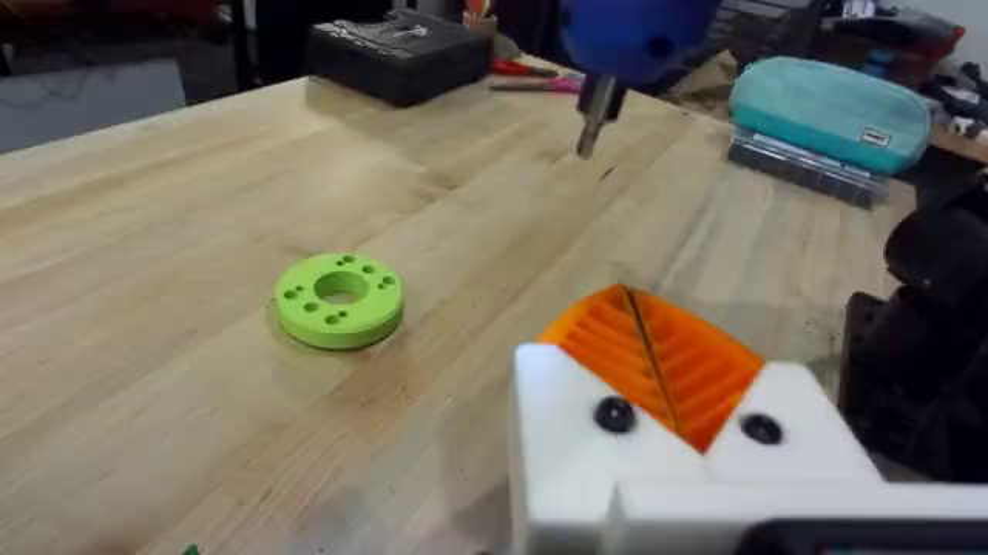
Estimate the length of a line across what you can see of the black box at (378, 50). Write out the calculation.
Real size: about 23.8 cm
Edges: (311, 31), (477, 79)
Size in pixels = sqrt((477 - 311)^2 + (79 - 31)^2) = 173 px
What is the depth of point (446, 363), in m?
0.385
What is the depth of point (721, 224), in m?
0.617
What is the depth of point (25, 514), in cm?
26.4
